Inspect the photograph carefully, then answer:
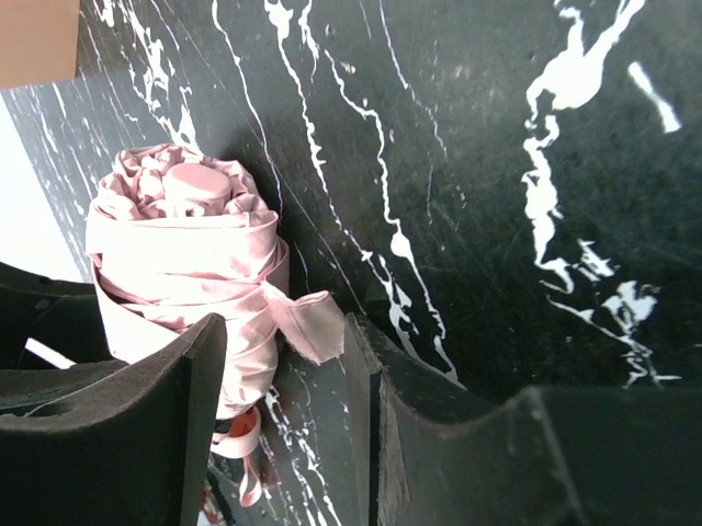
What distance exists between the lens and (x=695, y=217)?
74 millimetres

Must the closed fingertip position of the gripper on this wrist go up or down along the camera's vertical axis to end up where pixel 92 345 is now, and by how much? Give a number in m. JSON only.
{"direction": "down", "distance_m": 0.022}

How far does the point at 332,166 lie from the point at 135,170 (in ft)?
0.243

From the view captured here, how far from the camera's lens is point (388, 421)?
0.078 meters

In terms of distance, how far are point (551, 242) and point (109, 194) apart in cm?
13.4

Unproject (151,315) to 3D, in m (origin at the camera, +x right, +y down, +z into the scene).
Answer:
(-0.069, 0.018, 0.158)

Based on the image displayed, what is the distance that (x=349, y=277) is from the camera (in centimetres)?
14.7

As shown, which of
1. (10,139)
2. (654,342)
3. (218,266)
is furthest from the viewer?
(10,139)

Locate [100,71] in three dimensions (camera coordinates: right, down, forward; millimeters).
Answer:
(-144, -110, 261)

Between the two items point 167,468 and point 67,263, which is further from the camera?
point 67,263

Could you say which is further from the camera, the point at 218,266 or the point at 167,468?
the point at 218,266

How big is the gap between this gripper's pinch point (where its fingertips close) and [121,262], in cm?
6.1

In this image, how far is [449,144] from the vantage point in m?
0.102

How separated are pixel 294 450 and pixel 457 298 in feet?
0.537

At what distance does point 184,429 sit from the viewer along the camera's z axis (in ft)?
0.312

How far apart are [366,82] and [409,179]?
0.025 meters

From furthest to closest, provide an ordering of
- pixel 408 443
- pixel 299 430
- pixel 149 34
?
pixel 299 430, pixel 149 34, pixel 408 443

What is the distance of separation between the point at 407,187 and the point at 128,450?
0.265 feet

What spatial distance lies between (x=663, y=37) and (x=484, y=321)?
0.207 ft

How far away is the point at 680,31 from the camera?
0.067 meters

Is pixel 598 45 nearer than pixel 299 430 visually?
Yes

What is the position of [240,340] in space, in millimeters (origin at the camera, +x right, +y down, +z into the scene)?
(-39, 27, 165)

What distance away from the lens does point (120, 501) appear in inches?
2.44

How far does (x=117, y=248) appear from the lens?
0.153 metres

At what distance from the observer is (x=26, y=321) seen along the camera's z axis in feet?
0.692

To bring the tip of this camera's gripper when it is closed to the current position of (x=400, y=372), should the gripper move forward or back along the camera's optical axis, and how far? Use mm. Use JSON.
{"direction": "back", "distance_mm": 53}

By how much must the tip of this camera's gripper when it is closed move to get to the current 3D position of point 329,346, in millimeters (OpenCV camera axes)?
(14, 9, 12)
